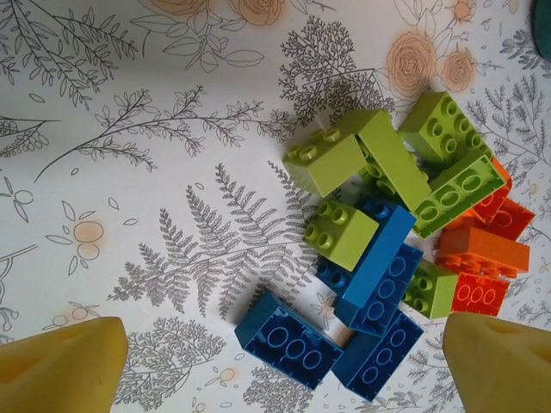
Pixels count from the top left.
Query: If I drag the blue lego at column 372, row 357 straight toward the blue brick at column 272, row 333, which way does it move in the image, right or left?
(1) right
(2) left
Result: 2
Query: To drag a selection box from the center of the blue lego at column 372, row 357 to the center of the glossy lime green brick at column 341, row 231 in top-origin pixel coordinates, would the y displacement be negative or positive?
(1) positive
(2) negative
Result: 2
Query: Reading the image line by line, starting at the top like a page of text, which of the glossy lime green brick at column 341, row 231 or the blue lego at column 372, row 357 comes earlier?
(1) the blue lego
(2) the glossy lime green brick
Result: 2
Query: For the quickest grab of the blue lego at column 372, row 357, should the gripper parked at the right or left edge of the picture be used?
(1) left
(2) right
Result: 2
